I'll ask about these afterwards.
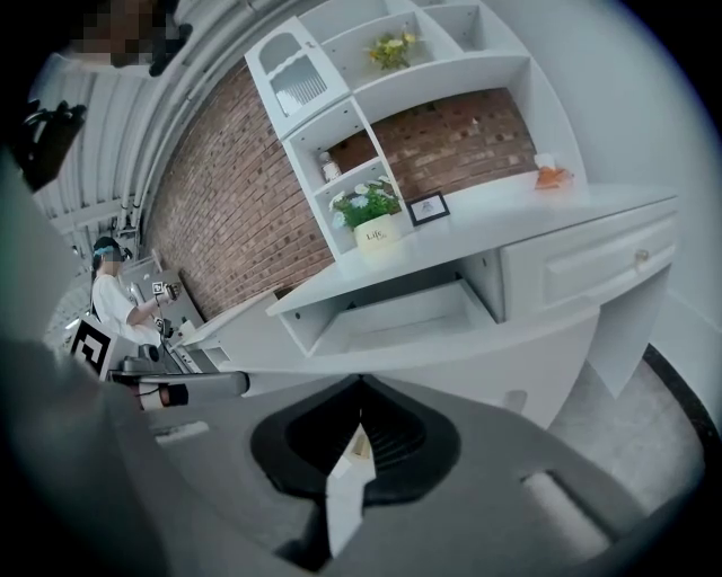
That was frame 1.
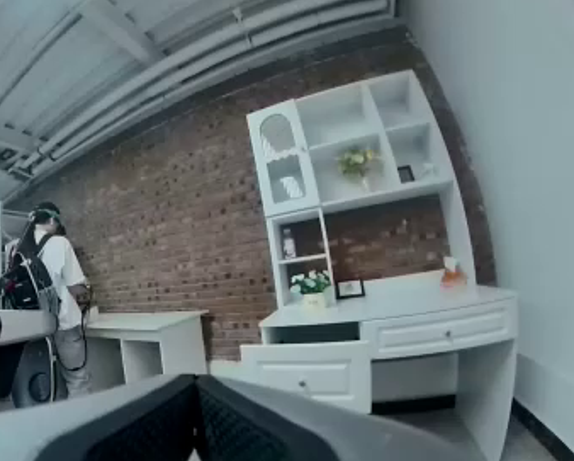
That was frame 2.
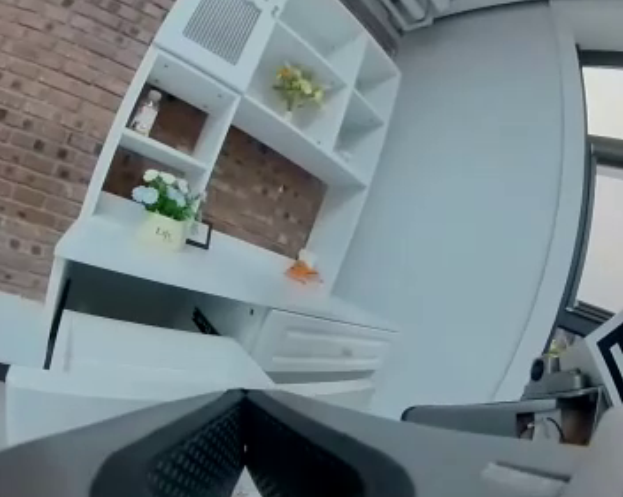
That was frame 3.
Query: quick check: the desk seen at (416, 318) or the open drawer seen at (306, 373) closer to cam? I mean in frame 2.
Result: the open drawer
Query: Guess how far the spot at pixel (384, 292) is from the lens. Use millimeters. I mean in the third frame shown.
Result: 1405 millimetres
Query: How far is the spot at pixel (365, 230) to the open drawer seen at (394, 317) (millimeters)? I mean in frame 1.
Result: 238 millimetres
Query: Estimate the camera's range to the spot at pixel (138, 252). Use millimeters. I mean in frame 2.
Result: 1906 millimetres
